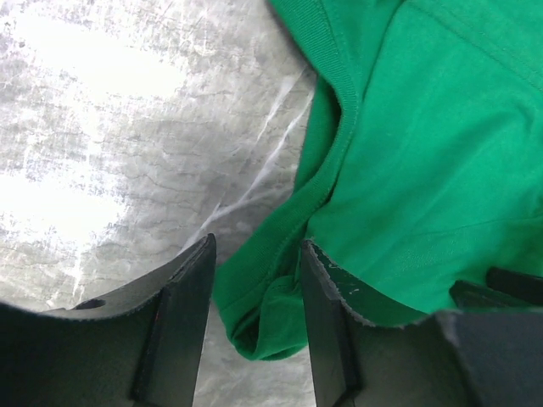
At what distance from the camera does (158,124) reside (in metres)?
0.146

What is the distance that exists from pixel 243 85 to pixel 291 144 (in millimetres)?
37

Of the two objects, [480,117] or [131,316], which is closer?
[131,316]

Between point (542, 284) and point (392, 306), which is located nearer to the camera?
point (392, 306)

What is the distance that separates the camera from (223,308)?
17.1cm

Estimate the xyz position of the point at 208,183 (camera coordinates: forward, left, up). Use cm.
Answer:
(15.9, 3.0, 1.1)

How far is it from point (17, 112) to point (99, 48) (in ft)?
0.134

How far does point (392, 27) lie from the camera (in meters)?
0.167

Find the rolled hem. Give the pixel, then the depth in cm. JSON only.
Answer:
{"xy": [271, 297], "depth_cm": 17.3}

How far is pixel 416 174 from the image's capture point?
0.191m

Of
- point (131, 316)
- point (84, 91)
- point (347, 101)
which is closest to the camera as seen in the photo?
point (131, 316)

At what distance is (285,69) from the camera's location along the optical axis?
15.8 centimetres

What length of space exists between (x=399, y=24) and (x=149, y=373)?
0.607 feet

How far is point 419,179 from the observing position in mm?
192

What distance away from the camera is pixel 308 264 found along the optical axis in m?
0.120

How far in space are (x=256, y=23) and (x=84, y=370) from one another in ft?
0.484

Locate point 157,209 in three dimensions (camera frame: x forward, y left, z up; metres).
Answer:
(0.154, 0.053, -0.002)

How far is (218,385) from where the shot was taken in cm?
18.6
